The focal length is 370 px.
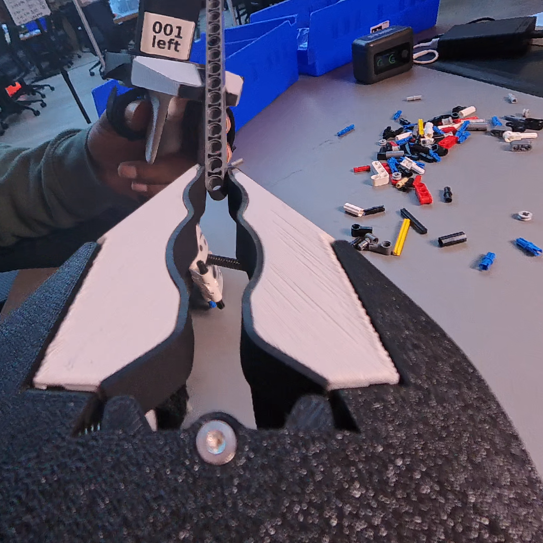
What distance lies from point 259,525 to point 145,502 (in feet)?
0.047

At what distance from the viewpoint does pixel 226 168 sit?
0.430 ft

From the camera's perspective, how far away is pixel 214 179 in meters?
0.129

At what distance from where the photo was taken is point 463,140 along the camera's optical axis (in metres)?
0.364

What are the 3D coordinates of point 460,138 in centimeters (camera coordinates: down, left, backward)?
(-13.4, -17.8, -36.4)

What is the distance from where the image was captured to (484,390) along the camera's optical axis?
0.074 metres

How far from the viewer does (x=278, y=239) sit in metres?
0.099

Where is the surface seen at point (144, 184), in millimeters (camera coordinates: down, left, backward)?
(-65, 93, -245)

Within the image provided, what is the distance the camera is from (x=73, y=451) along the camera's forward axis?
0.052m

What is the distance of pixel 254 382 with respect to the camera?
8.2 cm

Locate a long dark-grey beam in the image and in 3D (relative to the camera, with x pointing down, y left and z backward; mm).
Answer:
[214, 74], at (-84, 25, -140)

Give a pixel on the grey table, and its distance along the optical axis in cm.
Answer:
(328,150), 40.8 cm

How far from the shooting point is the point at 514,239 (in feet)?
0.893

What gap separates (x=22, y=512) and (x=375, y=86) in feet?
1.909
